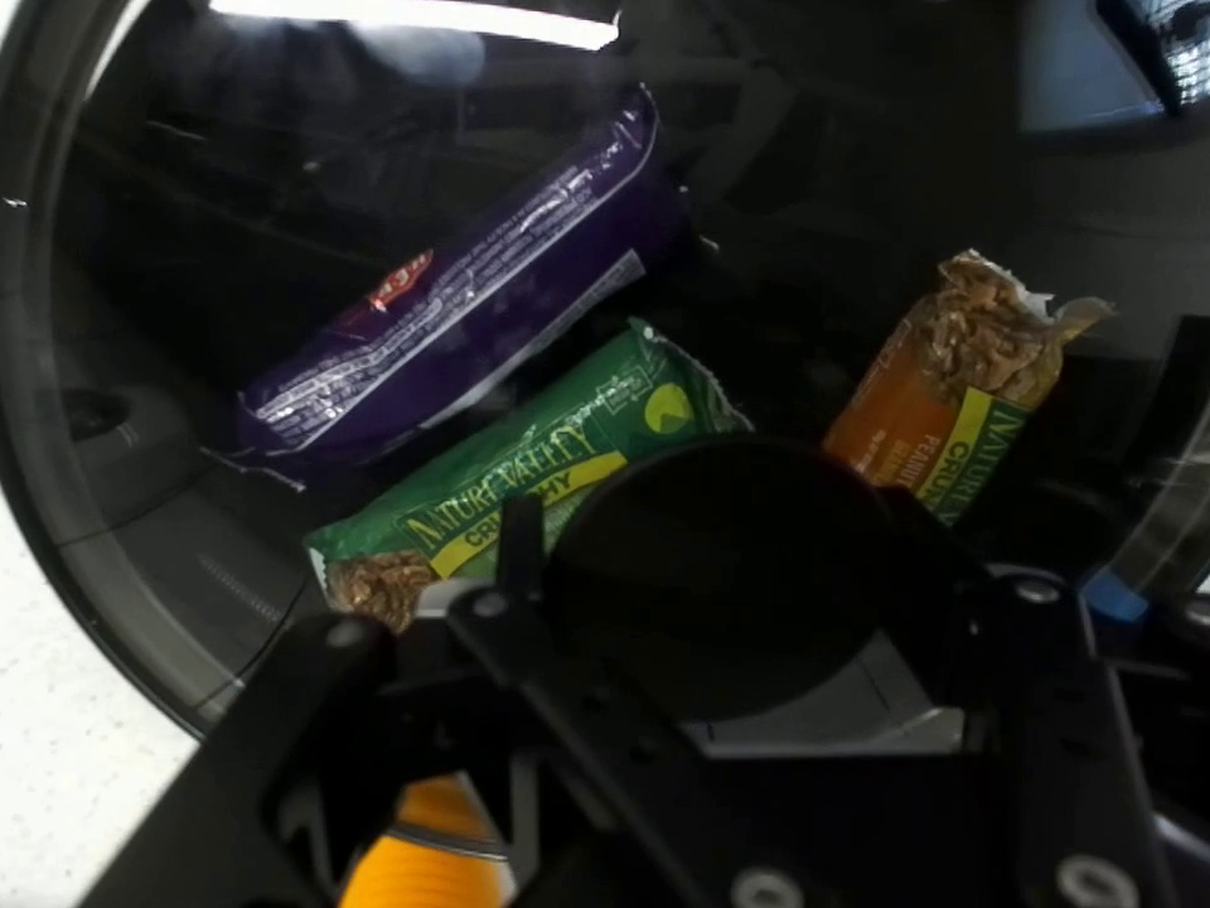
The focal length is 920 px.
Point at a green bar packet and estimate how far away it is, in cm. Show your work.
Position in the image: (478, 465)
Edge pixels: (369, 555), (702, 367)
Size in the image = sqrt((702 - 369)^2 + (555 - 367)^2) = 382 px
True size ≈ 10.9 cm
Depth = focal length * true size / size in the image = 920 * 10.9 / 382 = 26.3 cm
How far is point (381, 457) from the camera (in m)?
0.249
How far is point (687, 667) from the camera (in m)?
0.151
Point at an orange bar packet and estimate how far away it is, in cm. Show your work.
Position in the image: (932, 405)
Edge pixels: (896, 327), (1025, 419)
Size in the image = sqrt((1025 - 896)^2 + (419 - 327)^2) = 158 px
True size ≈ 4.1 cm
Depth = focal length * true size / size in the image = 920 * 4.1 / 158 = 23.9 cm
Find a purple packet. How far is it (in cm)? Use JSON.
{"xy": [478, 283], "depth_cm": 22.2}
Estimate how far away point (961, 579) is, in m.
0.131
